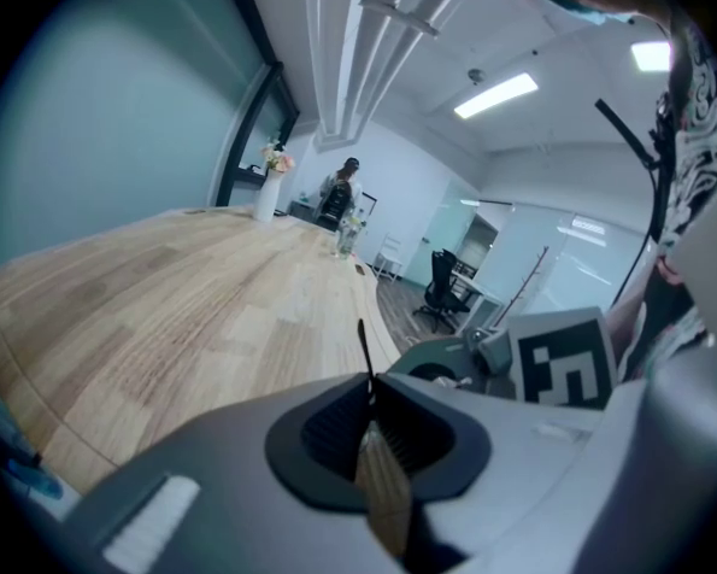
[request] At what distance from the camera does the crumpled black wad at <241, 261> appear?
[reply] not in frame
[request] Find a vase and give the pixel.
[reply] <268, 194>
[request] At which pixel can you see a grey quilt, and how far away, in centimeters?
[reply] not in this picture
